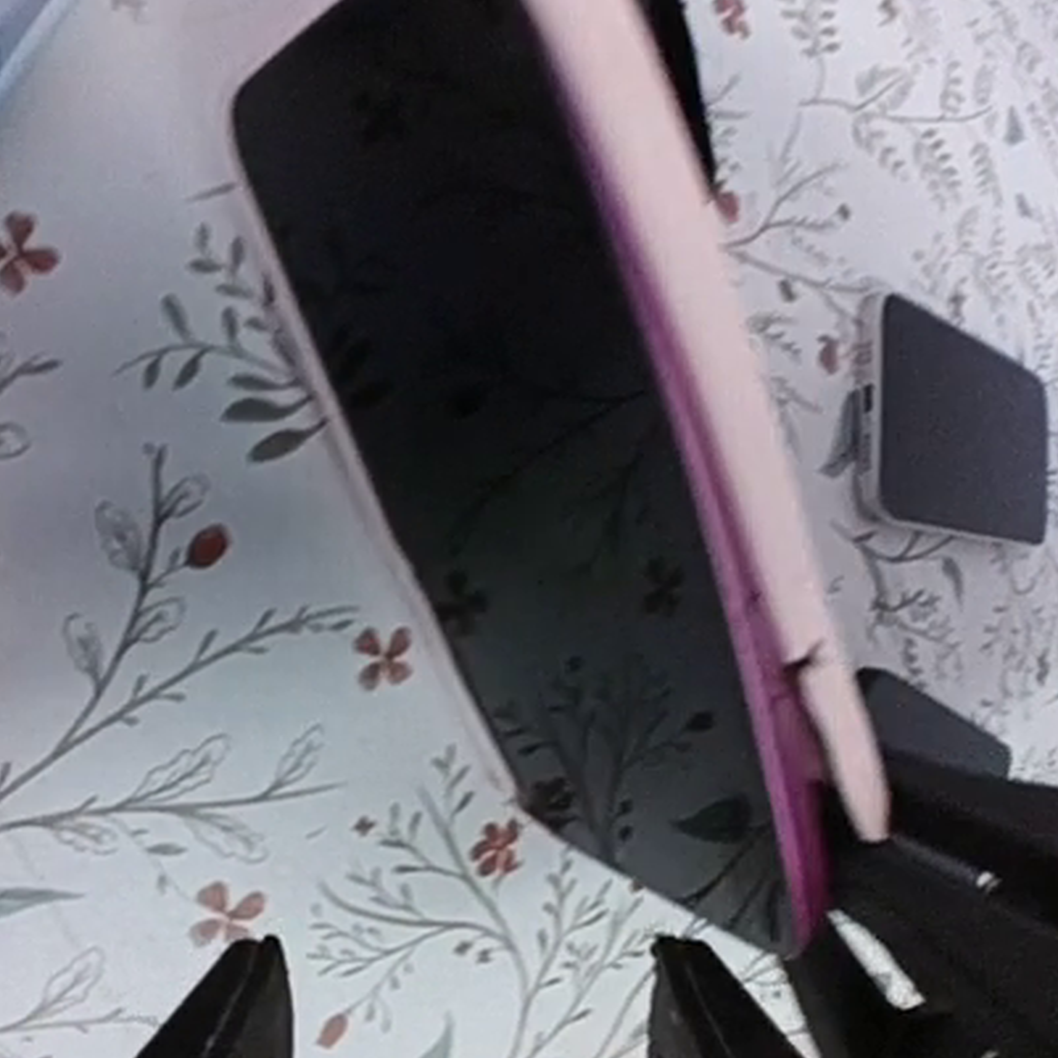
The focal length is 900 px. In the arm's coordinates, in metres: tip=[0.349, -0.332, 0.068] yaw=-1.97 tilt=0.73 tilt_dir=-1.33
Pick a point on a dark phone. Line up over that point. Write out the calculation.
Dark phone: pixel (916, 724)
Going straight down, the gripper lands at: (251, 819)
Gap right in the picture ≈ 0.215 m
Gap up in the picture ≈ -0.018 m (measured parallel to the ground, though from here the point appears above the landing spot)
Picture right, in the arm's axes = (cos(yaw), sin(yaw)) = (cos(-1.97), sin(-1.97)) = (-0.389, -0.921)
Picture up, in the arm's axes = (-sin(yaw), cos(yaw)) = (0.921, -0.389)
Move = gap right · picture right + gap up · picture up = 0.215 · (-0.389, -0.921) + (-0.018) · (0.921, -0.389) = (-0.100, -0.191) m
Goal = tip + move = (0.349, -0.332) + (-0.100, -0.191) = (0.249, -0.523) m
Distance to move = √((-0.100)² + (-0.191)²) = 0.216 m
Lined up already (within 0.02 m)? 0.216 ≥ 0.02, so no
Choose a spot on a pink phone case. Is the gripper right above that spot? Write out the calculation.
Pink phone case: pixel (811, 729)
Going straight down, the gripper lands at: (251, 819)
Gap right in the picture ≈ 0.040 m
Gap up in the picture ≈ 0.027 m
Picture right, in the arm's axes = (cos(yaw), sin(yaw)) = (cos(-1.97), sin(-1.97)) = (-0.389, -0.921)
Picture up, in the arm's axes = (-sin(yaw), cos(yaw)) = (0.921, -0.389)
Move = gap right · picture right + gap up · picture up = 0.040 · (-0.389, -0.921) + 0.027 · (0.921, -0.389) = (0.009, -0.047) m
Goal = tip + move = (0.349, -0.332) + (0.009, -0.047) = (0.358, -0.379) m
Distance to move = √(0.009² + (-0.047)²) = 0.048 m
Lined up (within 0.02 m)? 0.048 ≥ 0.02, so no
